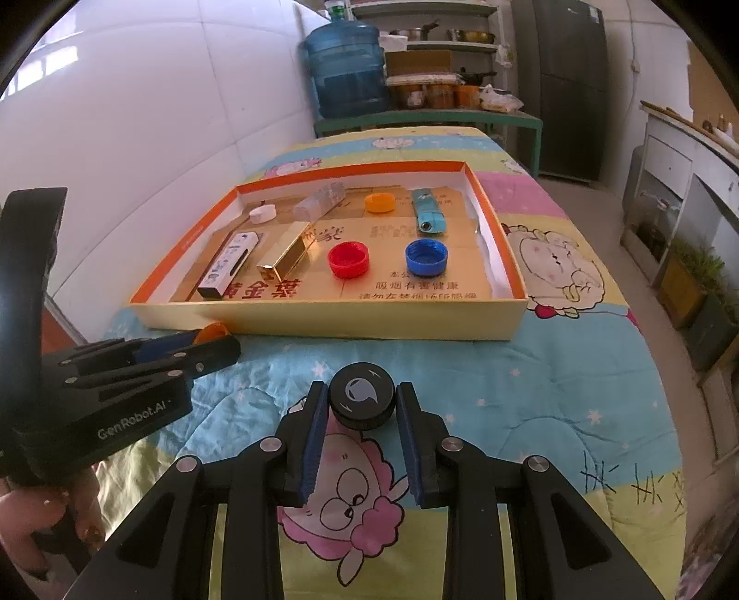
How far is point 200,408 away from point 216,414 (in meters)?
0.01

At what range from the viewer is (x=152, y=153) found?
0.877ft

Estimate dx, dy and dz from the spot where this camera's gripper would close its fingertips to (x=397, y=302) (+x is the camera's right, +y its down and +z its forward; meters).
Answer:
(0.015, -0.043, 0.012)

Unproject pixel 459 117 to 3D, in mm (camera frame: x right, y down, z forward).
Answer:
(316, -662, 741)

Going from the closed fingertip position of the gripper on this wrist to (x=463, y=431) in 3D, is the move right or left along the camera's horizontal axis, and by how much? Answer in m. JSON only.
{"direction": "right", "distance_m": 0.046}

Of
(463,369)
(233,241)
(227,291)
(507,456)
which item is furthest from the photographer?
(233,241)

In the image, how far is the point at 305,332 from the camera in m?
0.17

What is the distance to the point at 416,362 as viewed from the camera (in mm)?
153

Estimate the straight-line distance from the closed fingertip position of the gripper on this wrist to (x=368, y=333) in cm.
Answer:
4.3

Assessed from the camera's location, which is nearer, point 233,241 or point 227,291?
point 227,291

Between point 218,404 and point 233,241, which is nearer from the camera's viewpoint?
point 218,404

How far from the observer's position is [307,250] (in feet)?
0.78

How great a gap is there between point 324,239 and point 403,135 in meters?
0.45

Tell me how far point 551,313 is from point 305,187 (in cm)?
30.4

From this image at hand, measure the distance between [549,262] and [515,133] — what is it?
2240mm

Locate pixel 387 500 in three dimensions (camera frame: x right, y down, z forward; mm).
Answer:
(10, 81, 106)

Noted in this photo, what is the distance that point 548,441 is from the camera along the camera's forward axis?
10.8 centimetres

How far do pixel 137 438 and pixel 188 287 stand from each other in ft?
0.66

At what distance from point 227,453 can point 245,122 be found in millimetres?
624

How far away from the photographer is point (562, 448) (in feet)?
0.34

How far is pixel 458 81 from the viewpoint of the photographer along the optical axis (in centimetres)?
70.2

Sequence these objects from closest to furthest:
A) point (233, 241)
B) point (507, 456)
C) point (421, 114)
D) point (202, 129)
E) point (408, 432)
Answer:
1. point (408, 432)
2. point (507, 456)
3. point (233, 241)
4. point (202, 129)
5. point (421, 114)

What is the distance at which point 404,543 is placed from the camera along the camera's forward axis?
3.58 inches

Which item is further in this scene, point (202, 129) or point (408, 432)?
point (202, 129)

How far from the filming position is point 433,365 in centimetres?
14.9

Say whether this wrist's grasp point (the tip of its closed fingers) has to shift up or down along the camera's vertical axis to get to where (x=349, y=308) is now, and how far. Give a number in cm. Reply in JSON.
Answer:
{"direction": "up", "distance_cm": 4.1}

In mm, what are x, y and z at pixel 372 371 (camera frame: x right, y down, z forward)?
(3, 24, 124)
